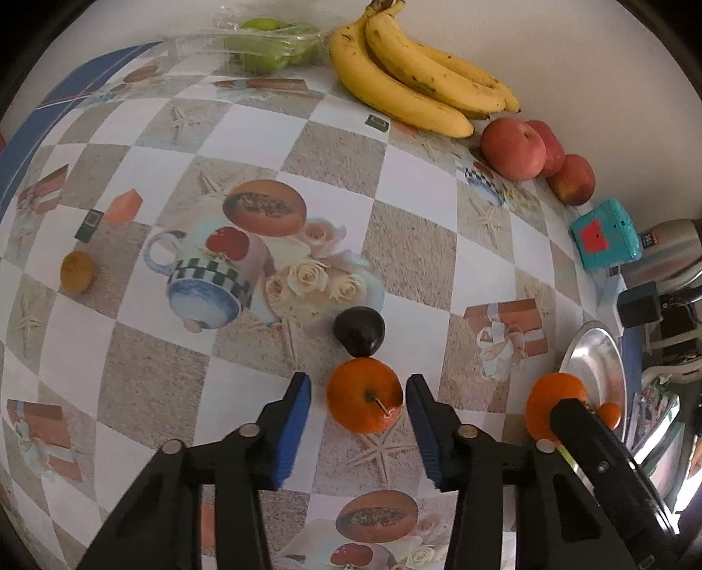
Do you think the point at (344, 360) or the point at (481, 327) is closer to the camera?
1) the point at (481, 327) 2) the point at (344, 360)
Answer:
2) the point at (344, 360)
Depth estimate for the point at (220, 156), please.
1) 0.09 m 2) 0.15 m
Answer:
2) 0.15 m
Please give distance of the point at (220, 156) from the point at (344, 360).
1) 0.16 m 2) 0.08 m
Answer:
1) 0.16 m
The point at (153, 280) or the point at (230, 92): which one is farther away from the camera?
1) the point at (153, 280) 2) the point at (230, 92)
Answer:
2) the point at (230, 92)
